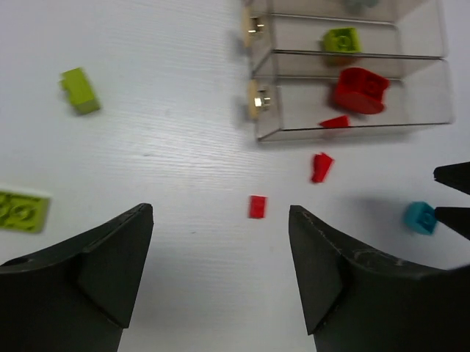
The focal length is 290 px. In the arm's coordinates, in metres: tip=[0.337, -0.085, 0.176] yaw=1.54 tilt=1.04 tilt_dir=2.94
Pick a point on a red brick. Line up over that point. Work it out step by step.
Red brick: at (360, 89)
Where the gripper would land: (182, 214)
Error right in the picture ≈ 0.190 m
Error up in the picture ≈ 0.141 m
Picture right, in the arm's axes = (cos(yaw), sin(yaw)) = (cos(1.54), sin(1.54)) = (0.031, 1.000)
Picture up, in the arm's axes = (-sin(yaw), cos(yaw)) = (-1.000, 0.031)
Move = error right × picture right + error up × picture up = 0.190 × (0.031, 1.000) + 0.141 × (-1.000, 0.031) = (-0.135, 0.194) m
Target = tip + move = (0.337, -0.085) + (-0.135, 0.194) = (0.202, 0.109) m
Length of the move = √((-0.135)² + 0.194²) = 0.236 m
Lined up to begin with (within 0.02 m)? 0.236 ≥ 0.02, so no
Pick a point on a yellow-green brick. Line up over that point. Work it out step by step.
Yellow-green brick: at (341, 38)
Where the gripper would land: (182, 214)
Error right in the picture ≈ 0.182 m
Error up in the picture ≈ 0.215 m
Picture right, in the arm's axes = (cos(yaw), sin(yaw)) = (cos(1.54), sin(1.54)) = (0.031, 1.000)
Picture up, in the arm's axes = (-sin(yaw), cos(yaw)) = (-1.000, 0.031)
Move = error right × picture right + error up × picture up = 0.182 × (0.031, 1.000) + 0.215 × (-1.000, 0.031) = (-0.209, 0.189) m
Target = tip + move = (0.337, -0.085) + (-0.209, 0.189) = (0.128, 0.104) m
Length of the move = √((-0.209)² + 0.189²) = 0.282 m
Lined up to begin with (within 0.02 m)? 0.282 ≥ 0.02, so no
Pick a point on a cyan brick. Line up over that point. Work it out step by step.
Cyan brick: at (420, 217)
Where the gripper would land: (182, 214)
Error right in the picture ≈ 0.293 m
Error up in the picture ≈ -0.002 m
Picture right, in the arm's axes = (cos(yaw), sin(yaw)) = (cos(1.54), sin(1.54)) = (0.031, 1.000)
Picture up, in the arm's axes = (-sin(yaw), cos(yaw)) = (-1.000, 0.031)
Move = error right × picture right + error up × picture up = 0.293 × (0.031, 1.000) + (-0.002) × (-1.000, 0.031) = (0.011, 0.293) m
Target = tip + move = (0.337, -0.085) + (0.011, 0.293) = (0.348, 0.208) m
Length of the move = √(0.011² + 0.293²) = 0.293 m
Lined up to begin with (within 0.02 m)? 0.293 ≥ 0.02, so no
